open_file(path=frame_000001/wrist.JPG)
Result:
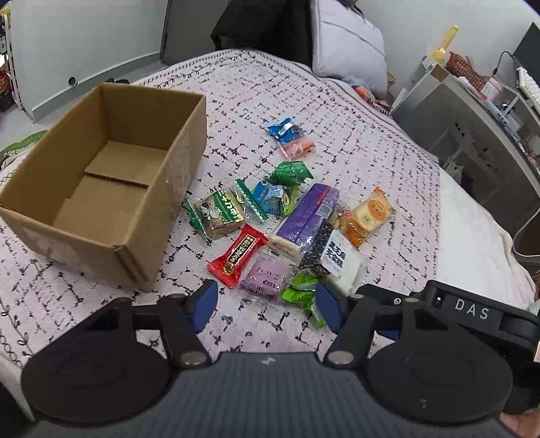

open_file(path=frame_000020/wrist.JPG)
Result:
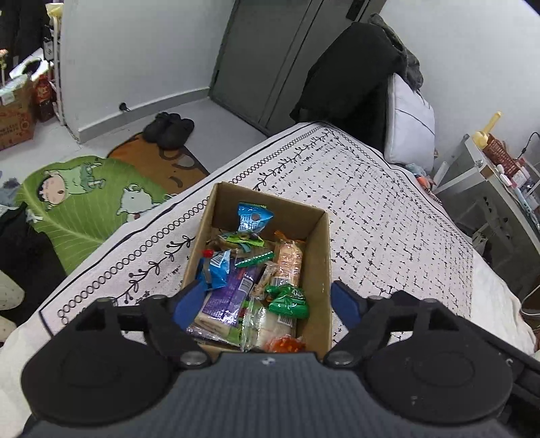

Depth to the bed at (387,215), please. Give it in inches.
About 20.9 inches.
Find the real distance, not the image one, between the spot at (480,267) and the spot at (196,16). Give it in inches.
Just about 65.0 inches.
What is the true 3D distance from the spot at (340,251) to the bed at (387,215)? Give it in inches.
It's about 7.7 inches.
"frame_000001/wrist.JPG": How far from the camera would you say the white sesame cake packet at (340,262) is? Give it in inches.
I'd say 9.8 inches.
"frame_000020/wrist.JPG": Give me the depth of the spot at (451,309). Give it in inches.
Close to 16.2 inches.
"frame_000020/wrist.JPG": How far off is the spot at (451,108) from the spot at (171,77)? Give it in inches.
~55.8 inches
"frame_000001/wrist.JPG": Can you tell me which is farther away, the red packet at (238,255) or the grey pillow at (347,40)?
The grey pillow sits farther back.
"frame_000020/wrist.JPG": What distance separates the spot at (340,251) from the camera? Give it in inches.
It's about 16.7 inches away.
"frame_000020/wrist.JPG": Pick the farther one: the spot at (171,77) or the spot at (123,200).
The spot at (171,77) is the more distant one.
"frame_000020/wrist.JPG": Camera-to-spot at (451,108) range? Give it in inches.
Around 30.4 inches.
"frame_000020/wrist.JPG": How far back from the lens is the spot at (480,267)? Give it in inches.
Roughly 22.3 inches from the viewpoint.
